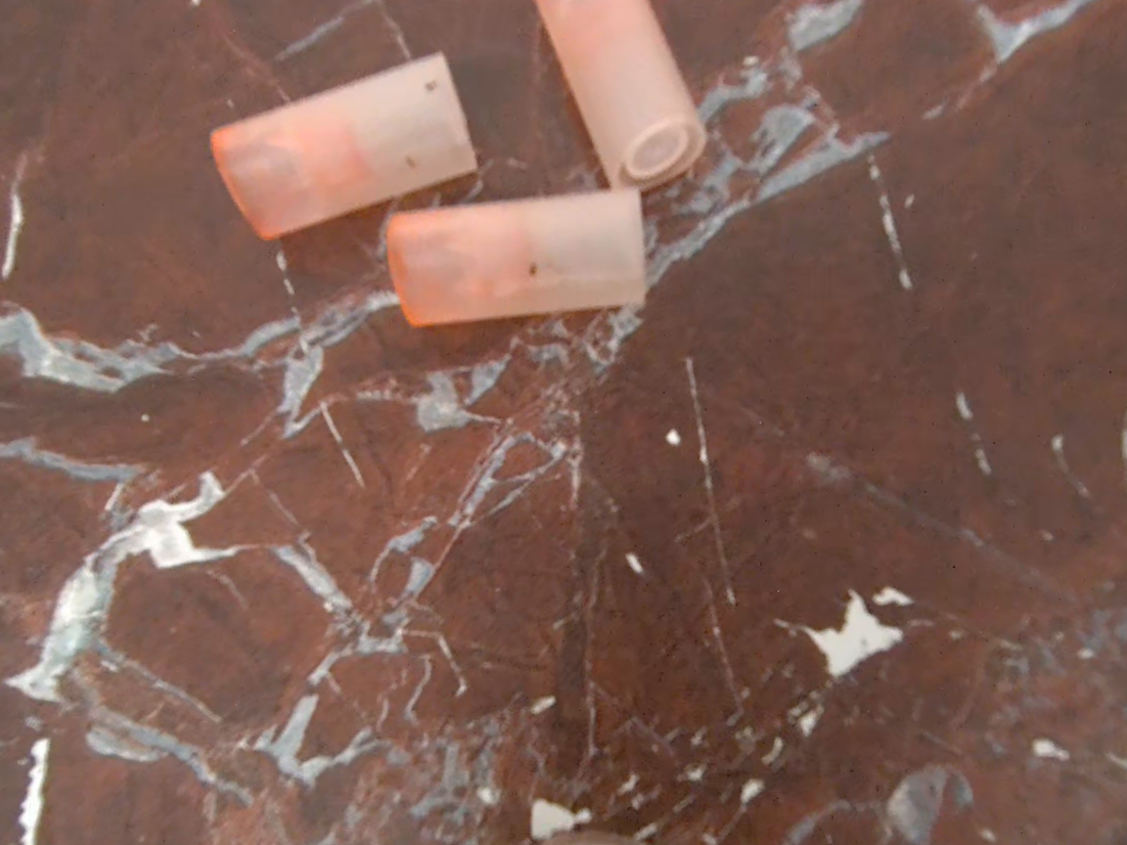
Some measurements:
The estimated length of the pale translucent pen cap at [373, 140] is 36 mm.
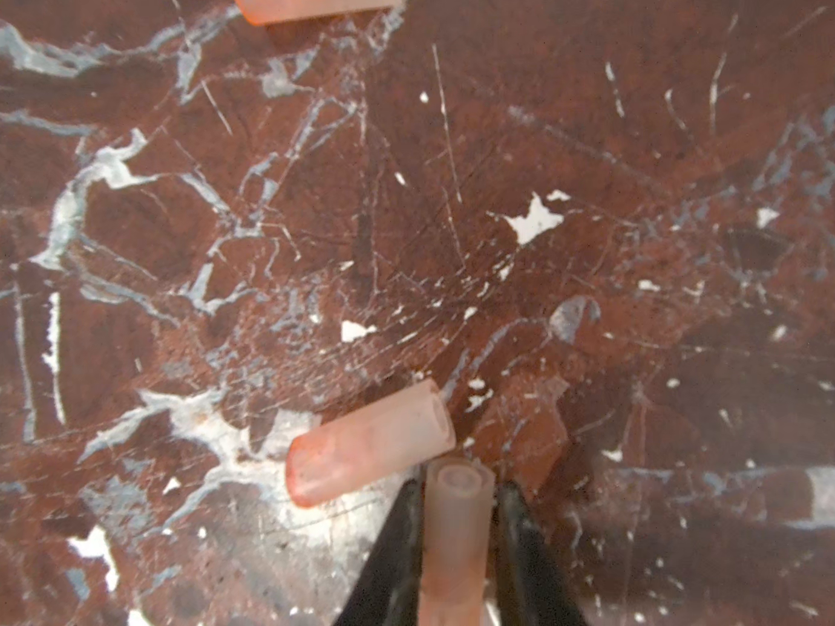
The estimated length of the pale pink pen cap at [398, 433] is 41 mm.
